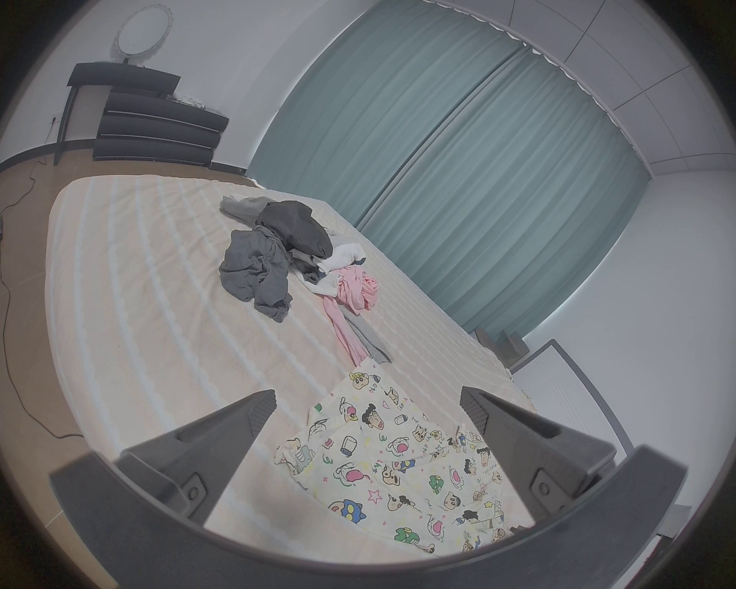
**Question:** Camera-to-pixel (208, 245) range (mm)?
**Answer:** 396 mm.

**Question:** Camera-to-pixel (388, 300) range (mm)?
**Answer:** 852 mm.

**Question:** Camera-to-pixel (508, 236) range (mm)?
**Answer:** 1287 mm.

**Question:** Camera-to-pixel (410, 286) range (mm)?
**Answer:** 1227 mm.

